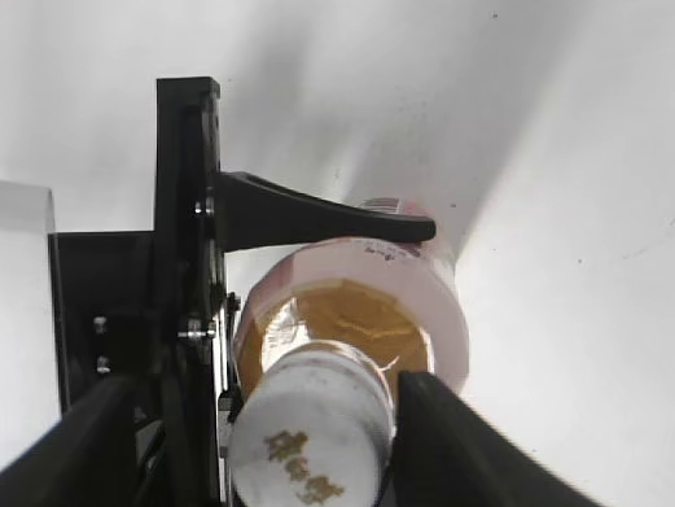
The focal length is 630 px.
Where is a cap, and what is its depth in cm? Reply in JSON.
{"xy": [311, 459], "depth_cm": 11.4}
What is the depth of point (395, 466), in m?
0.116
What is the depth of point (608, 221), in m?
0.298
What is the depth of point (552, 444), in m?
0.329
